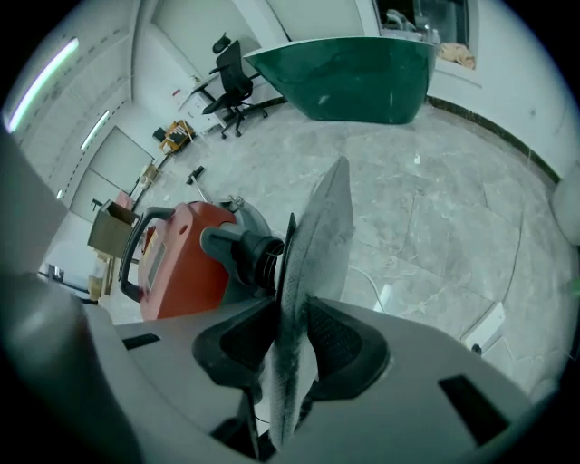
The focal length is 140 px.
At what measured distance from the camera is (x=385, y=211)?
46.7cm

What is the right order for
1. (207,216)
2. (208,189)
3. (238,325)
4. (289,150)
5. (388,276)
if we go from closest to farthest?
(238,325) < (207,216) < (388,276) < (289,150) < (208,189)

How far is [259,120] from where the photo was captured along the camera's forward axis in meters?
1.308

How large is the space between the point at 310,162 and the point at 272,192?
0.894 feet

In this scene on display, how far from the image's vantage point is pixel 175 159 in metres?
2.605

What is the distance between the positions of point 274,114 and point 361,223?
1.533 meters

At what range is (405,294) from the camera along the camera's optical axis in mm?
343

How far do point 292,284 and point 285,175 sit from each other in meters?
0.742

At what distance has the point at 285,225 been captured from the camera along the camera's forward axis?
0.613m

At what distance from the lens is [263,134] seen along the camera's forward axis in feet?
3.568

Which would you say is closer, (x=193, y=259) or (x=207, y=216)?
(x=193, y=259)

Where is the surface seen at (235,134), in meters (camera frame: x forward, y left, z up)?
(1.304, 0.625, 1.113)

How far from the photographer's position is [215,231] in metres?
0.128

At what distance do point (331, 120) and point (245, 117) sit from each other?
1.514 m

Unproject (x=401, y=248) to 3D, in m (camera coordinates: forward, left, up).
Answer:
(0.398, -0.387, -0.056)

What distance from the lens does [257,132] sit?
1153 millimetres

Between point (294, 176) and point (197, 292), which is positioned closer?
point (197, 292)
